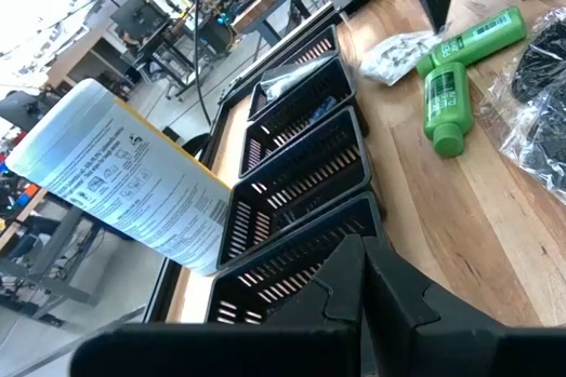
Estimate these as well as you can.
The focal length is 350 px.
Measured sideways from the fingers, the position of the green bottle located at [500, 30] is 5.4 inches to the right.
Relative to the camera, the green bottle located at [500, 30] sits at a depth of 12.0 inches.
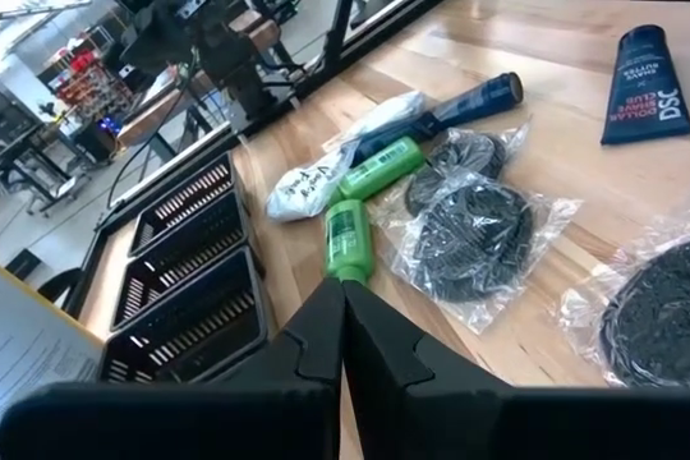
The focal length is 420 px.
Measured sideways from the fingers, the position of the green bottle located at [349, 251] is 0.9 inches to the right.
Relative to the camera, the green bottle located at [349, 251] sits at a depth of 12.6 inches.
